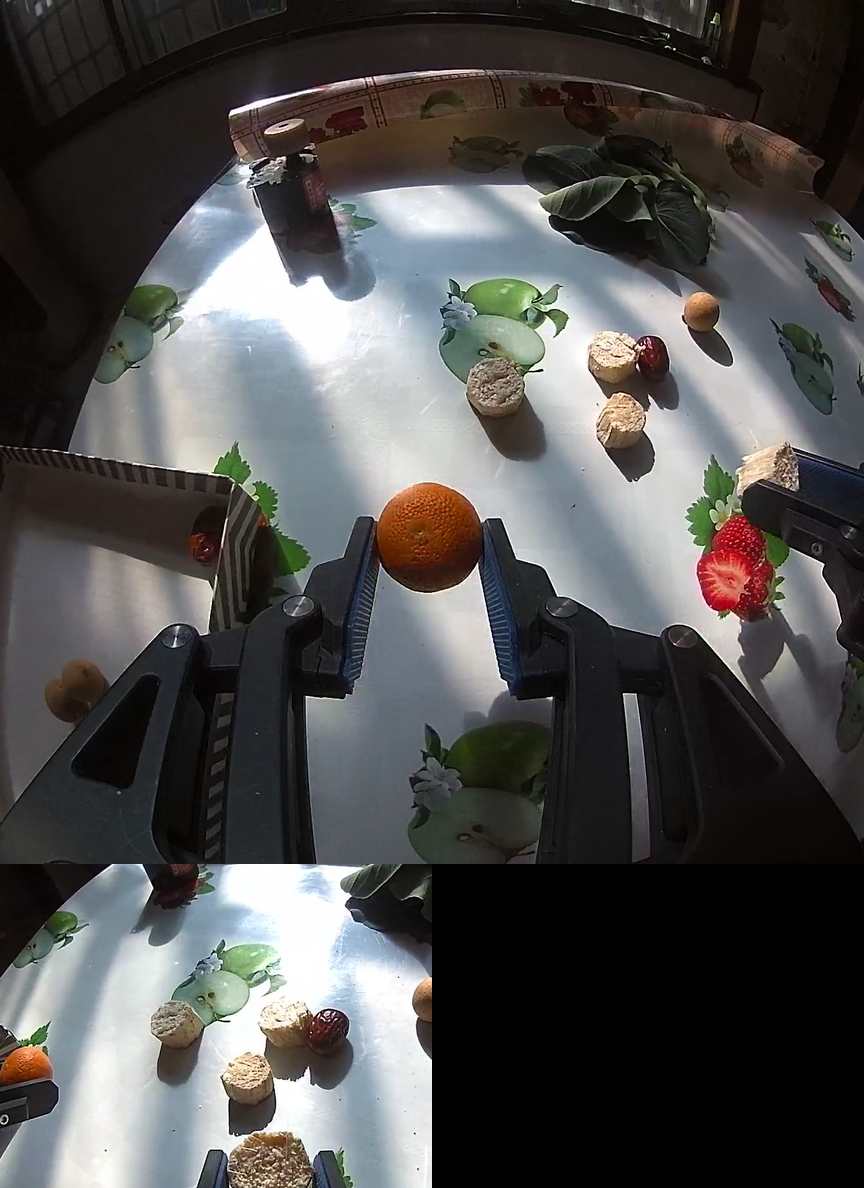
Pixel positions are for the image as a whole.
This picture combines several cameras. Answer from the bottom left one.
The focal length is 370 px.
Q1. Determine the physical width of the red date at (328, 1030).
A1. 0.022 m

Q2. Looking at this photo, what's the depth of the red date at (328, 1030)?
[1] 0.196 m
[2] 0.121 m
A2. 1

